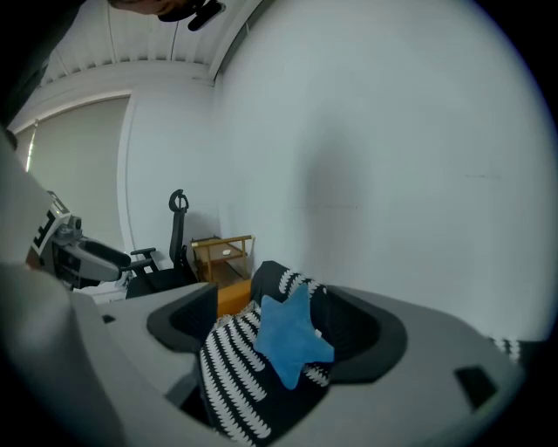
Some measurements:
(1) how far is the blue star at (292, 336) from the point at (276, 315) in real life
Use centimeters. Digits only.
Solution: 9.2
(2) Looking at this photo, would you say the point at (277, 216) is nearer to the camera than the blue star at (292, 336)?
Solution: no
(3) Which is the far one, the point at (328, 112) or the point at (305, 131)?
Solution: point at (305, 131)
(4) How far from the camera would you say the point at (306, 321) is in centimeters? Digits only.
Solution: 36.2
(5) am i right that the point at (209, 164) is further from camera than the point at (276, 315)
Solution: yes
